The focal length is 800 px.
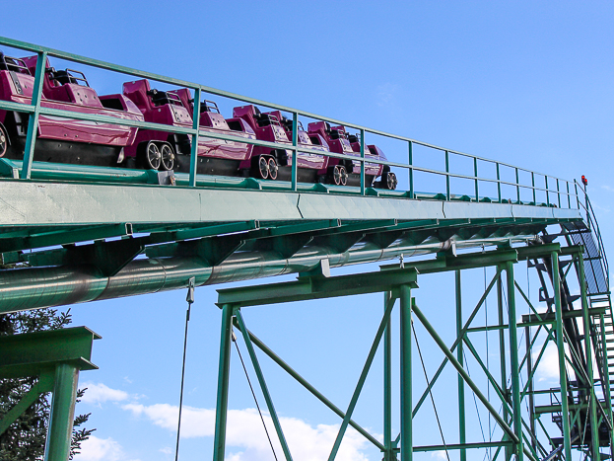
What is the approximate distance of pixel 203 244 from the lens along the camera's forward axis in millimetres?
8849

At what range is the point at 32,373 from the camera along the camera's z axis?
681 cm

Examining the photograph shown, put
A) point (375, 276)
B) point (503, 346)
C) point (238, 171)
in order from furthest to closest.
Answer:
point (503, 346) > point (238, 171) > point (375, 276)

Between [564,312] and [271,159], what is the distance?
1129 cm

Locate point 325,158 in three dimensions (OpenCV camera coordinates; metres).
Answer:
(0.36, -1.37, 15.20)

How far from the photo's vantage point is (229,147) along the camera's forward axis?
39.5 feet

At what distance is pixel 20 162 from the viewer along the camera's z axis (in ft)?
20.7

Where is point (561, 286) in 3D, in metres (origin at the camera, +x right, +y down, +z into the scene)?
(6.90, 1.53, 21.73)

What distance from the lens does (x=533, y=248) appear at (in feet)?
52.1

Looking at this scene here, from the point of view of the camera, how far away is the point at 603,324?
2120cm

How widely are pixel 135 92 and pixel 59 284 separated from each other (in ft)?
16.8

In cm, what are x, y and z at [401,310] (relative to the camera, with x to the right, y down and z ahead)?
(117, 99, 987)

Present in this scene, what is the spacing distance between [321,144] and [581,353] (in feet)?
38.2

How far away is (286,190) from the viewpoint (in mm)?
8435

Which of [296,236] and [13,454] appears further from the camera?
[13,454]

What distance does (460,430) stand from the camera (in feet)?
51.0

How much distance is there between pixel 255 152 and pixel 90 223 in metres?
7.24

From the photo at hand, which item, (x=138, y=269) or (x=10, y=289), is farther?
(x=138, y=269)

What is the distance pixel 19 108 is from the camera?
5.30 metres

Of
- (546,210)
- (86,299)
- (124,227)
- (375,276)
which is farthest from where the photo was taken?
(546,210)

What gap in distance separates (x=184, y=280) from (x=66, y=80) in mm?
3083

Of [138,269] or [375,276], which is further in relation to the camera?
[375,276]

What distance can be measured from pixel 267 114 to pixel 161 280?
268 inches
